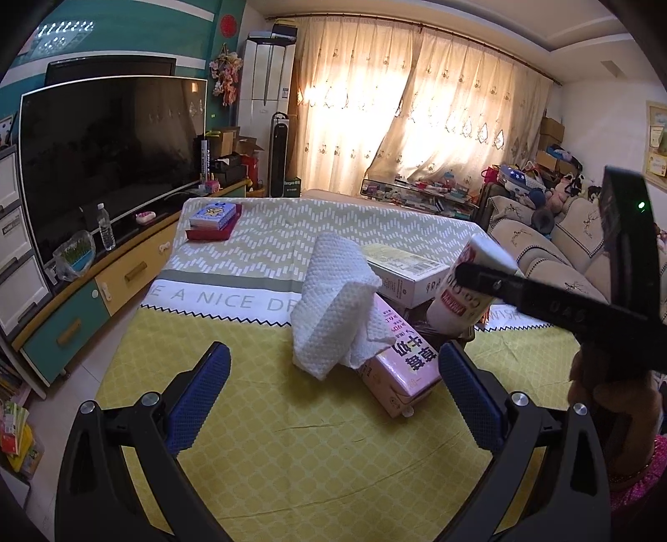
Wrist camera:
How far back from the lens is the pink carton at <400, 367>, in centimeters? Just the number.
17.2

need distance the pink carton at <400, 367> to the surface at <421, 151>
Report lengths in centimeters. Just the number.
297.8

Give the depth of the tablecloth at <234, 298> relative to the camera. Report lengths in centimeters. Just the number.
26.7

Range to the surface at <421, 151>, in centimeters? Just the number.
255.9

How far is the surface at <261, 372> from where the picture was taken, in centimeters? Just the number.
19.7

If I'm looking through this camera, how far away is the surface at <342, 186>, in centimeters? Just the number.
293.9

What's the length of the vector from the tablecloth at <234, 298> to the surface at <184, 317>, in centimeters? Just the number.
6.0

